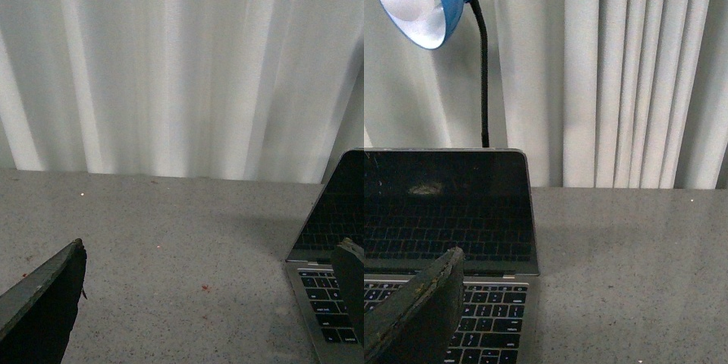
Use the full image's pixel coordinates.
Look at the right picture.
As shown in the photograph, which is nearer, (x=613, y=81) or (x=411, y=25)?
(x=411, y=25)

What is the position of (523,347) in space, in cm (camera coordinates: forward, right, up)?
(34.3, -2.4, -17.6)

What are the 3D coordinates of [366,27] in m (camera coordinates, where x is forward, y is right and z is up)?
(0.530, -0.284, 0.246)

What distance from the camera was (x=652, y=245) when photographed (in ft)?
1.58

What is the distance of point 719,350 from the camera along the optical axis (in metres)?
0.33

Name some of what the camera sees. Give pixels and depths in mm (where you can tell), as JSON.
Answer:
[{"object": "laptop", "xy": [426, 222]}, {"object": "blue desk lamp", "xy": [426, 10], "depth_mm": 369}]

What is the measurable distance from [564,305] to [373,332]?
13.97 inches

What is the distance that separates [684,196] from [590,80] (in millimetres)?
281

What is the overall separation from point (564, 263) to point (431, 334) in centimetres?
39.0

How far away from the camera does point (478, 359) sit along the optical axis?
0.33m

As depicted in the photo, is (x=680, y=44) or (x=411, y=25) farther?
(x=680, y=44)

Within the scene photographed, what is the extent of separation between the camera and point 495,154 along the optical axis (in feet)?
0.95

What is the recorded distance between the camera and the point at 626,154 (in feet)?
1.92

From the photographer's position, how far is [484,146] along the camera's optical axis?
527mm

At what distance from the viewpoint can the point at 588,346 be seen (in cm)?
34.5

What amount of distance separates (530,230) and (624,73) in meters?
0.30

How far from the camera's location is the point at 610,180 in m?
0.62

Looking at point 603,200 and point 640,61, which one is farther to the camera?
point 603,200
